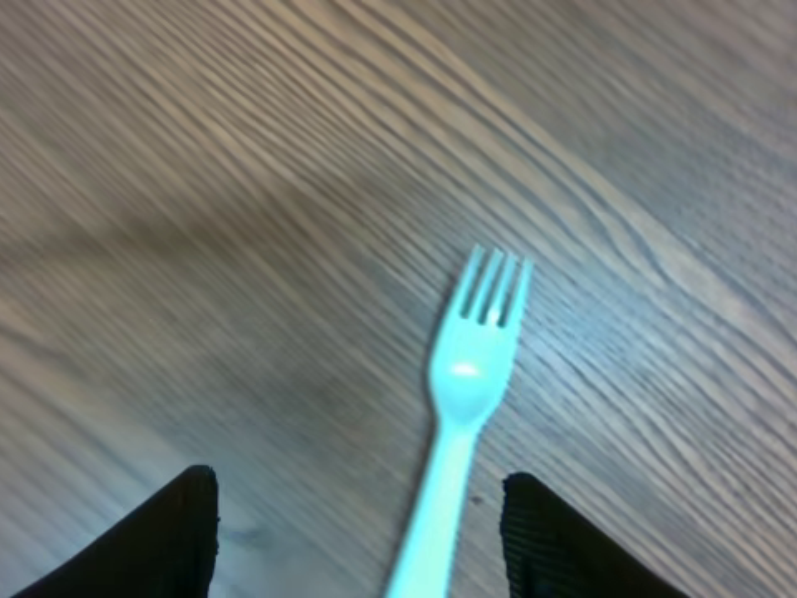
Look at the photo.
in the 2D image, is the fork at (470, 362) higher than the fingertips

Yes.

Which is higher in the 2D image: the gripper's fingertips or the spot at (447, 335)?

The spot at (447, 335).

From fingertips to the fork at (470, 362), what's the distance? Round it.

Approximately 3 in.

